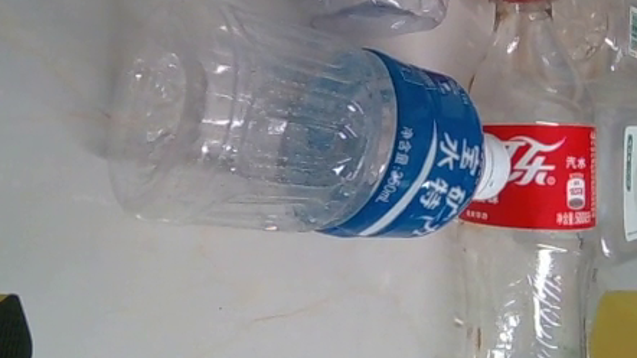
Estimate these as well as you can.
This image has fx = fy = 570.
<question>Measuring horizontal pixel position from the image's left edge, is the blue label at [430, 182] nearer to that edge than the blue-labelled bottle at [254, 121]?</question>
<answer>no</answer>
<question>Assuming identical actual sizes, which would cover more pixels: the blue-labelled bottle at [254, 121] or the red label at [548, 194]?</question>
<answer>the blue-labelled bottle</answer>
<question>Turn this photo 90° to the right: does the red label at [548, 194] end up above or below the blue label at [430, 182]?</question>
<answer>below</answer>
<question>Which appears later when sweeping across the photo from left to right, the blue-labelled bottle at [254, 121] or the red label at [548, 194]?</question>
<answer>the red label</answer>
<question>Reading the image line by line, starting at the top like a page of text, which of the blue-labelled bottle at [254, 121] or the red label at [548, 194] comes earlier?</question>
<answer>the blue-labelled bottle</answer>
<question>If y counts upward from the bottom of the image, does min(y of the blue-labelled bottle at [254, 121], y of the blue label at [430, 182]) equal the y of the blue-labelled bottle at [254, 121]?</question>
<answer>no</answer>
